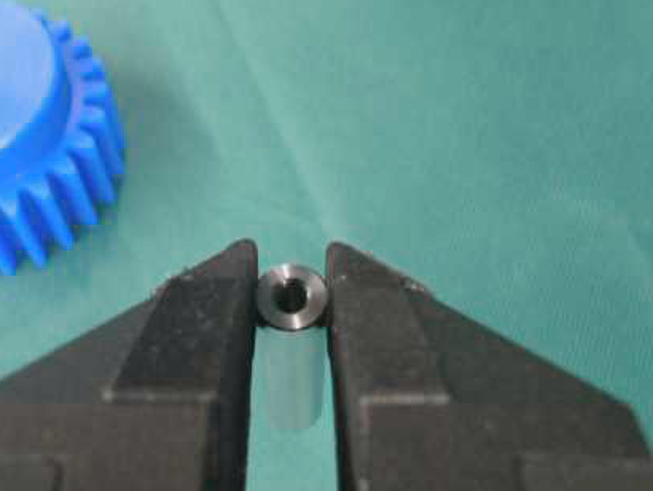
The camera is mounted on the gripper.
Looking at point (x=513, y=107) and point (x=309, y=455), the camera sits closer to point (x=309, y=455).
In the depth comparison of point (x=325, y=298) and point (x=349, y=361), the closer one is point (x=349, y=361).
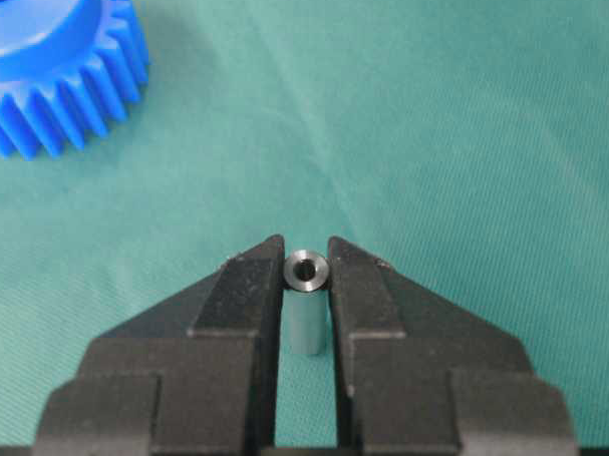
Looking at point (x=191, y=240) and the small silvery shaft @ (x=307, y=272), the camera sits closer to the small silvery shaft @ (x=307, y=272).
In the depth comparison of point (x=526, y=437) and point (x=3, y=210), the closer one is point (x=526, y=437).
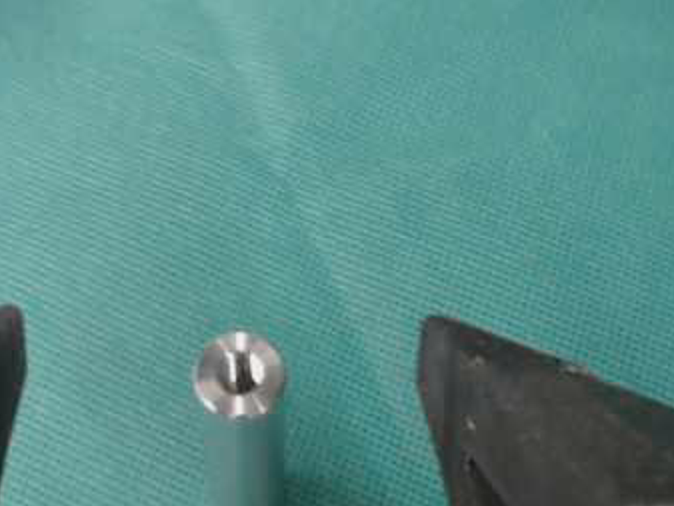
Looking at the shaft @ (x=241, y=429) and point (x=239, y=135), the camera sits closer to the shaft @ (x=241, y=429).
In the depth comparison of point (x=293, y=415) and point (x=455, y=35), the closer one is point (x=293, y=415).
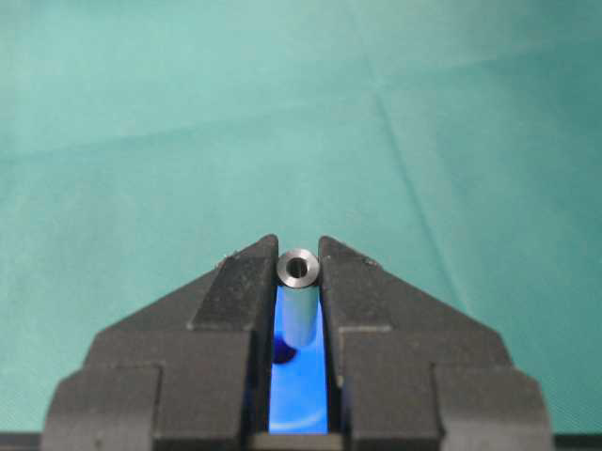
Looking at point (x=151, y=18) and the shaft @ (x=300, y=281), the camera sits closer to the shaft @ (x=300, y=281).
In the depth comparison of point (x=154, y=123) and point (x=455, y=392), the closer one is point (x=455, y=392).
